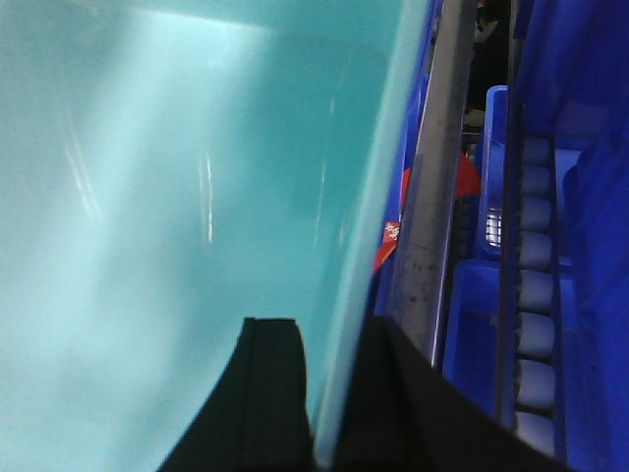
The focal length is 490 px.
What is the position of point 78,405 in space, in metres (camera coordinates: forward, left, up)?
(0.193, 0.093, -0.073)

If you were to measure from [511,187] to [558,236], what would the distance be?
0.190ft

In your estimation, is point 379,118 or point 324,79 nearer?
point 379,118

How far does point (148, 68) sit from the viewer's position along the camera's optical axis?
0.709 feet

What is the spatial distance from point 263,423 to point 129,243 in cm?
15.4

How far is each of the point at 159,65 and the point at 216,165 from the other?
0.051 meters

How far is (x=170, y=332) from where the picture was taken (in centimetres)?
20.1

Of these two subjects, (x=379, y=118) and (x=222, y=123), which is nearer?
(x=379, y=118)

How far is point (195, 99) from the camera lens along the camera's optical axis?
0.217m

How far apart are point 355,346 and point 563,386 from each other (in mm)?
287

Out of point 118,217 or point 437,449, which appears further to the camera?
point 118,217

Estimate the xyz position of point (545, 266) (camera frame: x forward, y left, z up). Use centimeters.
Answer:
(38.4, -18.2, -3.7)

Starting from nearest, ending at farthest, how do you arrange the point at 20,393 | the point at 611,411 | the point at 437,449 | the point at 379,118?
the point at 437,449 → the point at 379,118 → the point at 20,393 → the point at 611,411

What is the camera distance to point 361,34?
21.7 centimetres

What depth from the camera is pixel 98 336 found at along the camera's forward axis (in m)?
0.200

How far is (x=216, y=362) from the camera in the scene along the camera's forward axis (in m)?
0.196

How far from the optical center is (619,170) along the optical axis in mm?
314

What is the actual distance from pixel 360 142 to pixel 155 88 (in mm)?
94

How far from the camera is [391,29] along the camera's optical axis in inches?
8.45

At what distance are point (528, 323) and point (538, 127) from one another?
7.78 inches

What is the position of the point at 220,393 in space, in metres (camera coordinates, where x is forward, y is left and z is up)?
(0.084, 0.016, -0.030)

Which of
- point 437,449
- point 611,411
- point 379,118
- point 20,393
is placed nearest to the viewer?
point 437,449

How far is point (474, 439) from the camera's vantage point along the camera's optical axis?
7.0 centimetres
